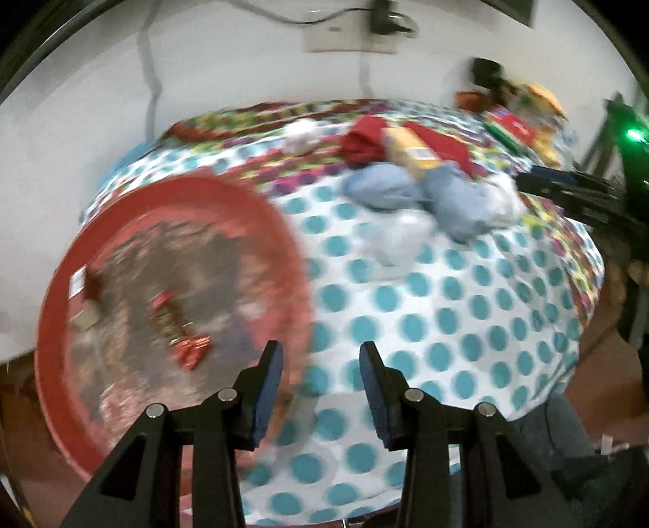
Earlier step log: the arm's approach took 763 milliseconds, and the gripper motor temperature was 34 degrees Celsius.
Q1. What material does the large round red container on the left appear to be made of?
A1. Plastic

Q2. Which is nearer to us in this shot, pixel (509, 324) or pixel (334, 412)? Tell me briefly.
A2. Going with pixel (334, 412).

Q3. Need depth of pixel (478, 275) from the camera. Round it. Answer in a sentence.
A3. Its depth is about 21 cm.

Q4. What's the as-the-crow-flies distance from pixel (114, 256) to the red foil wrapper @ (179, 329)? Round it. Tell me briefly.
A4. About 16 cm, straight-line.

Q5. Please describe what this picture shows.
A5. A robot gripper faces a table covered with a spotted cloth, on which there are a round red container holding small items and a pile of bundled fabric pieces and packages near a white wall.

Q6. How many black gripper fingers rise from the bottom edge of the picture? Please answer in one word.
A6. Two

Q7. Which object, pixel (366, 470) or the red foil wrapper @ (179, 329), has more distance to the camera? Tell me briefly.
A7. The red foil wrapper @ (179, 329), I'd say.

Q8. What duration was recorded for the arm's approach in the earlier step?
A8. The arm's approach took 763 milliseconds.

